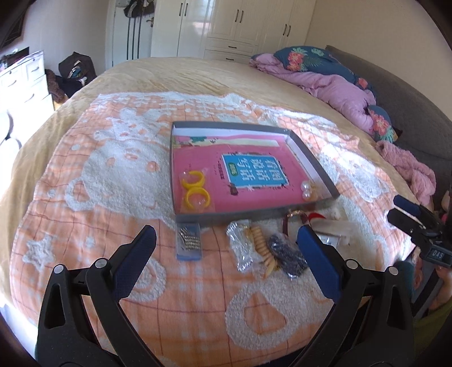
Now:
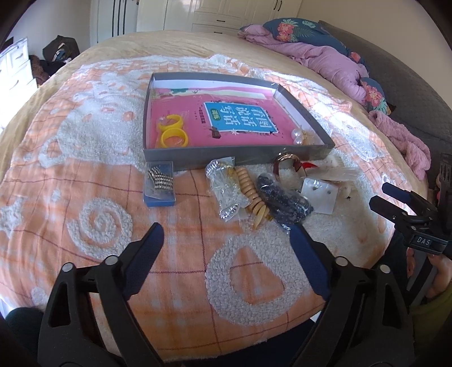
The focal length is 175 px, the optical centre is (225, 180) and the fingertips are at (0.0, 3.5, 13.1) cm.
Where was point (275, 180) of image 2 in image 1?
[284, 239]
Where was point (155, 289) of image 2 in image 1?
[185, 324]
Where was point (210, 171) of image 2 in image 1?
[230, 231]
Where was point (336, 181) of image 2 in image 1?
[337, 235]
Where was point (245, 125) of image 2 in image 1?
[260, 180]
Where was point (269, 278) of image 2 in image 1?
[274, 315]
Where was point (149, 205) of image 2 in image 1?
[179, 259]
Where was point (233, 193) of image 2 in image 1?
[249, 251]
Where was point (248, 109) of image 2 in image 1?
[262, 160]
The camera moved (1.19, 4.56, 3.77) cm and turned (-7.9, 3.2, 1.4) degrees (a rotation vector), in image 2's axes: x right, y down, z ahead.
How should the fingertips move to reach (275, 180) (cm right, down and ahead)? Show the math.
Same point in image 1: (284, 239)
Lens distortion: too large to triangulate
Depth by eye ~ 18.6 cm
Right of the camera = (x - centre x) * depth / focal length = (275 - 225) * 18.6 / 175 = 5.3 cm
Down from the camera = (y - centre y) * depth / focal length = (180 - 180) * 18.6 / 175 = 0.0 cm
Offset = (right, down, depth) - fingertips = (5.3, 0.0, 18.6) - (0.0, 3.5, 13.1) = (5.3, -3.5, 5.5) cm
Would the fingertips close on that exact spot? no
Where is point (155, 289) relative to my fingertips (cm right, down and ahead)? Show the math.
Same point in image 1: (185, 324)
Lens distortion: too large to triangulate
Depth by eye ~ 12.0 cm
Right of the camera ~ -6.1 cm
Down from the camera ~ 9.5 cm
Offset = (right, down, depth) - fingertips = (-6.1, 9.5, 12.0) - (0.0, 3.5, 13.1) = (-6.1, 6.0, -1.1) cm
Would the fingertips close on that exact spot? no
